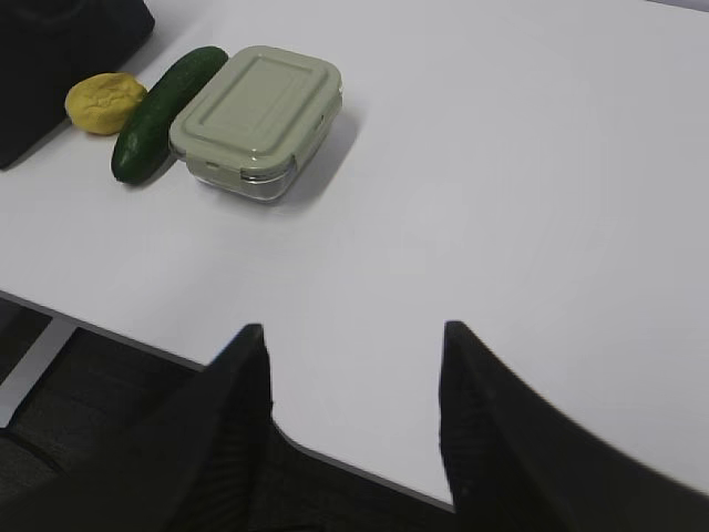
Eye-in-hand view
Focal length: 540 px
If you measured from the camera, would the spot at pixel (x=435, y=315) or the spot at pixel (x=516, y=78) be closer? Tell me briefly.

The spot at pixel (x=435, y=315) is in front.

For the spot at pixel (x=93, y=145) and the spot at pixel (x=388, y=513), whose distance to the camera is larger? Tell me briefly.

The spot at pixel (x=388, y=513), I'd say.

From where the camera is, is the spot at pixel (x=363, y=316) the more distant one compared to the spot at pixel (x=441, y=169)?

No

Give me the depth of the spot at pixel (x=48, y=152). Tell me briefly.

18.8 in or so.

